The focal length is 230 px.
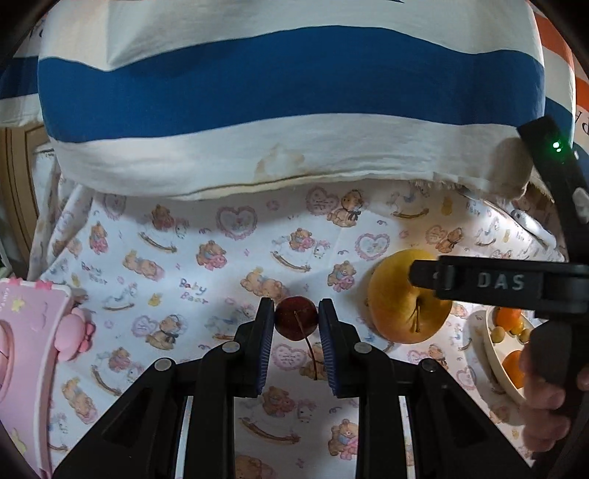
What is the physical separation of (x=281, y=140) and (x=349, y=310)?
17.9cm

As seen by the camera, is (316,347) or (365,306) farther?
(365,306)

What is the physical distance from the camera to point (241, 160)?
0.120 metres

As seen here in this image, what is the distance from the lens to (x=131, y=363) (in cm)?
12.7

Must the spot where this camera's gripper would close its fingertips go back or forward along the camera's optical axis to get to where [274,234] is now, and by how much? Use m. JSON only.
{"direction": "forward", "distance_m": 0.071}

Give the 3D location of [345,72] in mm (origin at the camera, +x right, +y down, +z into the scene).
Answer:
(30, -100, 100)

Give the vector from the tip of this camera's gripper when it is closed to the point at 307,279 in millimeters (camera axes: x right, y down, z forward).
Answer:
(15, -1, 96)

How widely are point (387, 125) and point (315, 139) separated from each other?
0.046 m

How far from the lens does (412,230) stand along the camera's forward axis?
0.205m

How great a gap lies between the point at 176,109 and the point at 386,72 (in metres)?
0.127

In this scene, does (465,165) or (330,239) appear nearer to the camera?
(465,165)

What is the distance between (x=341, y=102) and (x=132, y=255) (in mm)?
227

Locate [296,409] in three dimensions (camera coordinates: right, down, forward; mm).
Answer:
(3, 118, 131)

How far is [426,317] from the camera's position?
0.537 ft

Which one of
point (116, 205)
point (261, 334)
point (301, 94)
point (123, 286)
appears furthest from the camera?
point (123, 286)

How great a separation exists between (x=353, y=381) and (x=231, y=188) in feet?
0.377

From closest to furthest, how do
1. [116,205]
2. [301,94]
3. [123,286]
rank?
[301,94] → [116,205] → [123,286]

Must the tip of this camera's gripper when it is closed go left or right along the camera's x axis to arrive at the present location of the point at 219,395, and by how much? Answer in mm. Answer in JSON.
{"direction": "left", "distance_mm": 21}

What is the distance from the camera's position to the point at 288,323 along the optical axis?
12.4 centimetres

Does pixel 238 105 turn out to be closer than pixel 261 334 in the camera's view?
No

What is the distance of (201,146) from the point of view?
114mm

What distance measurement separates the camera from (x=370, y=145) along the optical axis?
11.9 centimetres

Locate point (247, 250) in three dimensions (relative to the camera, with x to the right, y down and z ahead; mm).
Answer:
(-43, 4, 208)

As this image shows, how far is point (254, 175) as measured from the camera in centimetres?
12.4

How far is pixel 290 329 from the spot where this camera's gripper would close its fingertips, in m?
0.015

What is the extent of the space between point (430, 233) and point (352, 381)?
19.7 centimetres

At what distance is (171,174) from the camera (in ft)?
0.372
